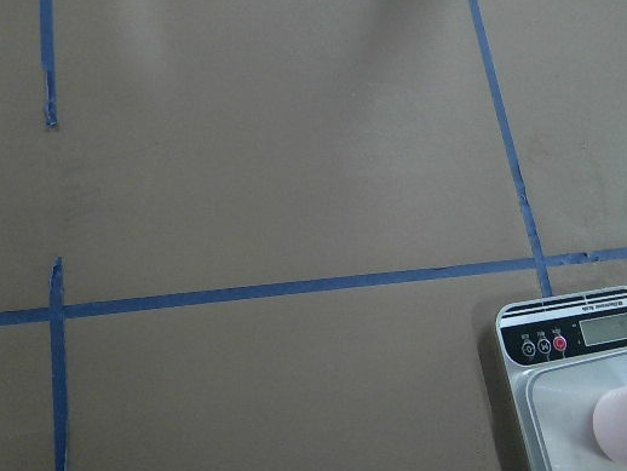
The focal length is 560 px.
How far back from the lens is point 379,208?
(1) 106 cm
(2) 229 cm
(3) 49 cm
3
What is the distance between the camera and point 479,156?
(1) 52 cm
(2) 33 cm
1
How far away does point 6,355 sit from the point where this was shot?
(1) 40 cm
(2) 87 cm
1
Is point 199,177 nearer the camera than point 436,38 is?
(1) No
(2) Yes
2
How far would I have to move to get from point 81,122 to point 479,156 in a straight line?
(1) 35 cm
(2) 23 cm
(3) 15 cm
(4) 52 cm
1
